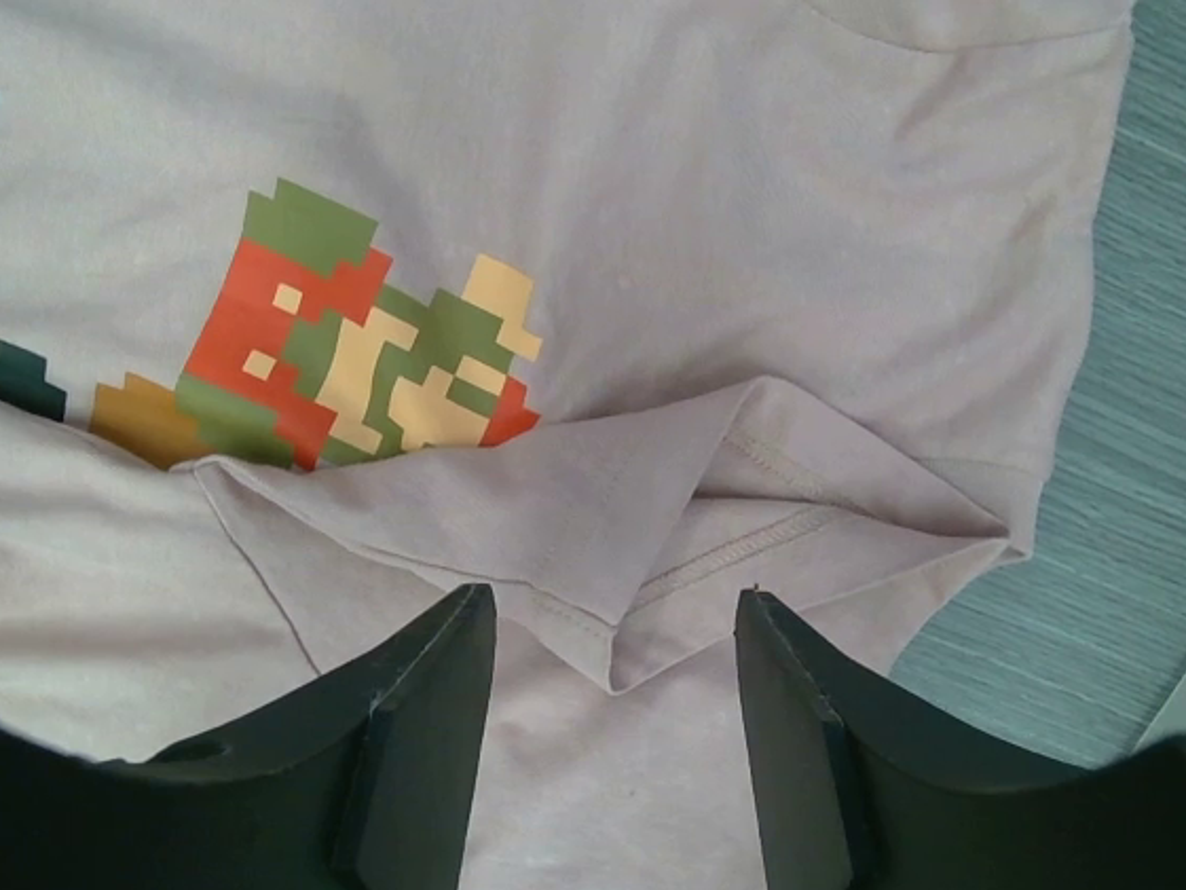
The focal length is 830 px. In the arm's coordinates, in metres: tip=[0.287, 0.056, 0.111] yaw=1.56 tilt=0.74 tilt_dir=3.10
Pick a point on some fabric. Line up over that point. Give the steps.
Fabric: pixel (719, 284)
Where the gripper would land: (607, 533)
Gap right in the image ~ 0.030 m
Gap up in the image ~ 0.067 m
Image right, in the arm's axes = (cos(yaw), sin(yaw)) = (cos(1.56), sin(1.56)) = (0.011, 1.000)
Image up, in the arm's axes = (-sin(yaw), cos(yaw)) = (-1.000, 0.011)
Move = gap right * image right + gap up * image up = 0.030 * (0.011, 1.000) + 0.067 * (-1.000, 0.011) = (-0.067, 0.031) m
Goal = tip + move = (0.287, 0.056) + (-0.067, 0.031) = (0.220, 0.087) m
Length of the move = sqrt((-0.067)**2 + 0.031**2) = 0.074 m
Lined up already (within 0.02 m)? 0.074 >= 0.02, so no
